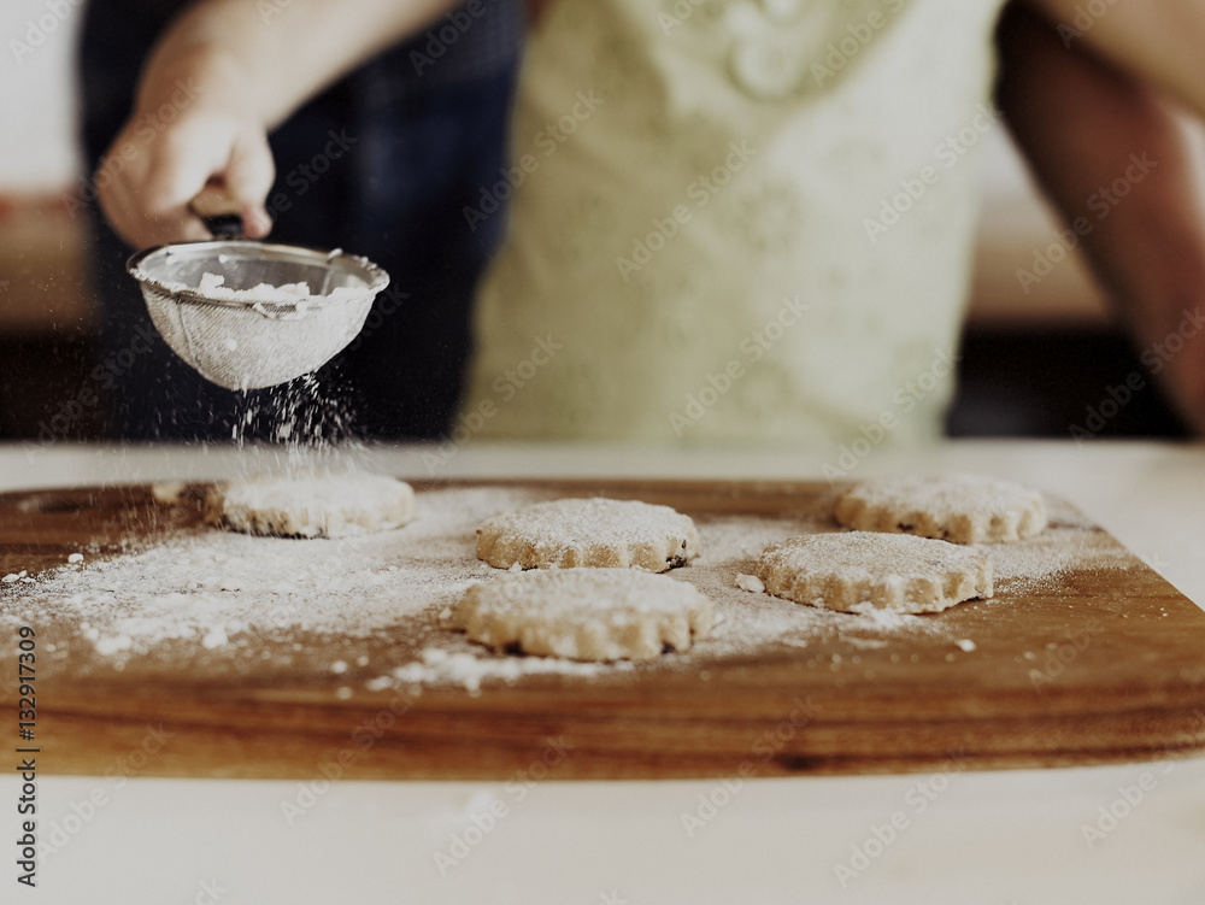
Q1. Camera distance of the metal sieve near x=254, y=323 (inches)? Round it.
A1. Roughly 20 in.

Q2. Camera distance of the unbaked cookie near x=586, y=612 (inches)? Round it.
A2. Roughly 18 in.

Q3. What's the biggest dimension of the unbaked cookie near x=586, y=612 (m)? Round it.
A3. Roughly 0.07 m at its longest.

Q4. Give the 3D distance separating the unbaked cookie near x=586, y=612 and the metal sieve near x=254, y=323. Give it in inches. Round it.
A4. Somewhere around 6 in.

